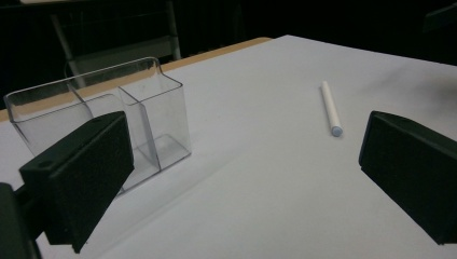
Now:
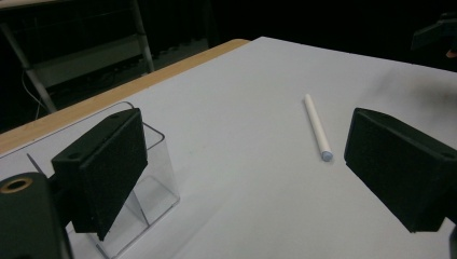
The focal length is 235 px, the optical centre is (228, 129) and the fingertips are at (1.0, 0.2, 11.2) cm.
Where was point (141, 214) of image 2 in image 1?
[156, 160]
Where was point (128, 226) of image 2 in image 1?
[143, 166]
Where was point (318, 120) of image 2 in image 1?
[331, 101]
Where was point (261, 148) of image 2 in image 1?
[273, 122]
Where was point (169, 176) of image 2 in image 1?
[184, 135]
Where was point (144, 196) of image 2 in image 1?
[160, 148]
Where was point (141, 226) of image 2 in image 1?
[154, 169]
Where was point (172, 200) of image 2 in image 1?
[184, 153]
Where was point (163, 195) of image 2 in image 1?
[176, 149]
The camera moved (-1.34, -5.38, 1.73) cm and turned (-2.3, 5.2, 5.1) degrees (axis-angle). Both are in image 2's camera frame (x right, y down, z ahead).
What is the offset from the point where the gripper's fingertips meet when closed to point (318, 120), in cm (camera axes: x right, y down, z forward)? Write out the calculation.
Same point in image 1: (331, 101)
Lens distortion: small
Corrected for the turn = (331, 101) rotated by (2.3, -5.2, -5.1) degrees = (304, 85)
Disparity in y = 85 − 120 = -35 px
Pixels from centre = 85 − 129 = -44 px
Depth = (focal length × move down − pixels from centre × move ahead) ÷ disparity = (235 × (-5.38) − (-44) × 1.73) ÷ (-35) = (-1264.3 − (-76.12)) ÷ (-35) = -1188.18 ÷ (-35) = 33.9 cm
Right of the camera = (x − centre x) × depth ÷ focal length = (318 − 228) × 33.9 ÷ 235 = 13.0 cm
Down from the camera = (y − centre y) × depth ÷ focal length = (120 − 129) × 33.9 ÷ 235 = -1.3 cm
From the fingertips = (right, down, depth) − fingertips = (13.0, -1.3, 33.9) − (1.0, 0.2, 11.2) = (12.0, -1.5, 22.7) cm
Between the fingers? no
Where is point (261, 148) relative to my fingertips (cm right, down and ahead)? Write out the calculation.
Same point in image 1: (273, 122)
Lens distortion: small
Corrected for the turn = (273, 122) rotated by (2.3, -5.2, -5.1) degrees = (250, 110)
Disparity in y = 110 − 148 = -38 px
Pixels from centre = 110 − 129 = -19 px
Depth = (focal length × move down − pixels from centre × move ahead) ÷ disparity = (235 × (-5.38) − (-19) × 1.73) ÷ (-38) = (-1264.3 − (-32.87)) ÷ (-38) = -1231.43 ÷ (-38) = 32.4 cm
Right of the camera = (x − centre x) × depth ÷ focal length = (261 − 228) × 32.4 ÷ 235 = 4.5 cm
Down from the camera = (y − centre y) × depth ÷ focal length = (148 − 129) × 32.4 ÷ 235 = 2.6 cm
From the fingertips = (right, down, depth) − fingertips = (4.5, 2.6, 32.4) − (1.0, 0.2, 11.2) = (3.5, 2.4, 21.2) cm
Between the fingers? no
